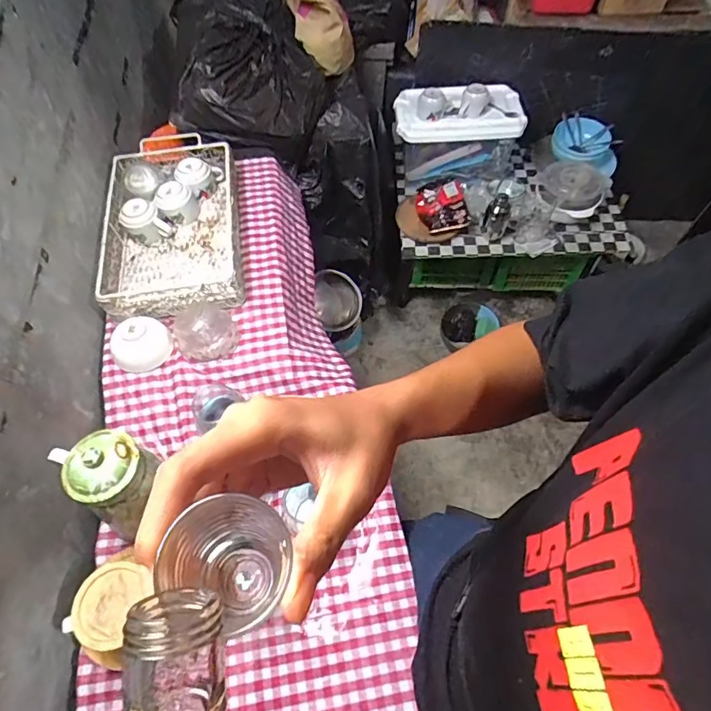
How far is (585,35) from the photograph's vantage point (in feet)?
4.979

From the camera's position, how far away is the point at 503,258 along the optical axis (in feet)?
5.168

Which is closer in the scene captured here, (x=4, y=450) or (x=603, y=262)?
(x=4, y=450)

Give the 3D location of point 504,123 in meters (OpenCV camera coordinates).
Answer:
(0.463, -0.721, 1.496)

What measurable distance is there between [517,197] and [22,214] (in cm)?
131.9

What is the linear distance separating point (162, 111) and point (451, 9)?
93.8 centimetres

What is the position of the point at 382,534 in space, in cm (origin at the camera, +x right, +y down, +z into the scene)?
(4.2, 28.0, 74.5)

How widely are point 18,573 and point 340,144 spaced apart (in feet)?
3.667

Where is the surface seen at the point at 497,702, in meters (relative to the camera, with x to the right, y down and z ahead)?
(0.116, 0.284, 0.389)

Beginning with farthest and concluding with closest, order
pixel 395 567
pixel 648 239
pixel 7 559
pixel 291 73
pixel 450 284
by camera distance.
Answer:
pixel 648 239 > pixel 450 284 > pixel 291 73 > pixel 395 567 > pixel 7 559

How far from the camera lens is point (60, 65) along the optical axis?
3.037ft

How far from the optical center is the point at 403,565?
0.723m

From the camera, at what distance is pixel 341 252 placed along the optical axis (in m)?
1.540

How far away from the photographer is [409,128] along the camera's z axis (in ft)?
4.914

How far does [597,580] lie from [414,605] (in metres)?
0.504

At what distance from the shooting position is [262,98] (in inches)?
44.67

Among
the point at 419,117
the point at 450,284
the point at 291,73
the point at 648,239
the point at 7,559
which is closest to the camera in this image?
the point at 7,559

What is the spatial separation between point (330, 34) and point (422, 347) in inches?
41.58

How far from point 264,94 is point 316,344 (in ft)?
2.106

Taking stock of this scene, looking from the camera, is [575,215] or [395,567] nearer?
[395,567]

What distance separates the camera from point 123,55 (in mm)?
1323

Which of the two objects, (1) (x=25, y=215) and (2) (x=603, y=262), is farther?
(2) (x=603, y=262)

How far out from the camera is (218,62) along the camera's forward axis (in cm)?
107.5
